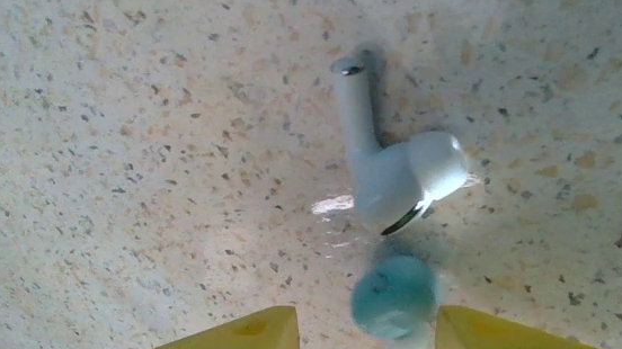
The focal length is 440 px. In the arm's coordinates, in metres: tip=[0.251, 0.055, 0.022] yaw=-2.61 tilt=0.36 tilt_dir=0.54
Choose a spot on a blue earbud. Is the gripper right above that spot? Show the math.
Blue earbud: at (392, 298)
Going straight down, the gripper lands at: (370, 319)
Error right in the picture: about 0.004 m
Error up in the picture: about 0.006 m
Picture right, in the arm's axes = (cos(yaw), sin(yaw)) = (cos(-2.61), sin(-2.61)) = (-0.862, -0.507)
Picture up, in the arm's axes = (-sin(yaw), cos(yaw)) = (0.507, -0.862)
Move = error right * picture right + error up * picture up = 0.004 * (-0.862, -0.507) + 0.006 * (0.507, -0.862) = (0.000, -0.007) m
Goal = tip + move = (0.251, 0.055) + (0.000, -0.007) = (0.251, 0.048) m
Distance to move = sqrt(0.000^2 + (-0.007)^2) = 0.007 m
Lined up (within 0.02 m)? 0.007 < 0.02, so yes
